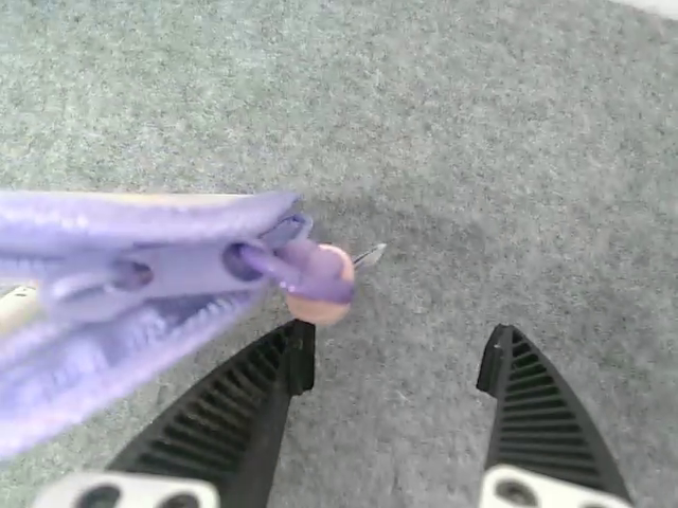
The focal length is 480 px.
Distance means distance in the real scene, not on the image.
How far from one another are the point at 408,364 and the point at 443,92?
6.30 inches

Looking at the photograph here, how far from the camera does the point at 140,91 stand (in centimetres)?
30.0

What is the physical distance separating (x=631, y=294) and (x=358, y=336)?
13.8cm

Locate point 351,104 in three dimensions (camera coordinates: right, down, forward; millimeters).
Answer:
(1, -90, 286)

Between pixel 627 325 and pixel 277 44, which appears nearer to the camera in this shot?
pixel 627 325

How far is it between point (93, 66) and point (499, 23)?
0.259m

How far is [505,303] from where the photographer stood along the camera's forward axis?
242 mm

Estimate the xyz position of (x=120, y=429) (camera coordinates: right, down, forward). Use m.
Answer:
(-0.113, 0.086, 0.237)

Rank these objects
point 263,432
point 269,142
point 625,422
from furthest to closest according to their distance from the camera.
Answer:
1. point 269,142
2. point 625,422
3. point 263,432

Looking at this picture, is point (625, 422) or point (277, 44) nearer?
point (625, 422)

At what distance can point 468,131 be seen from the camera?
10.81 inches

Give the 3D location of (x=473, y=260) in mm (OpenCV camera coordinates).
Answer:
(65, 3, 251)

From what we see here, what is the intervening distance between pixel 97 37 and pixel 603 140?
32.1cm

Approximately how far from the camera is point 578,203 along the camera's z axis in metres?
0.256

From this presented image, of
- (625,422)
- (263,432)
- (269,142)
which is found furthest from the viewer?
(269,142)

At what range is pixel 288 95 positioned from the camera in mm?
291

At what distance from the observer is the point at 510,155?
26.8 centimetres

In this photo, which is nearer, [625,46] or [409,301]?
[409,301]

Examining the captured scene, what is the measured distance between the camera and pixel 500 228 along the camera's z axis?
25.5 centimetres

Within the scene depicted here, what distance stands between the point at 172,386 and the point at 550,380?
197 millimetres

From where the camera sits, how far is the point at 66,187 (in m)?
0.283

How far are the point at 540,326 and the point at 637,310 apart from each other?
0.157 ft

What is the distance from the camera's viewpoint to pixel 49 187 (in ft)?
0.930
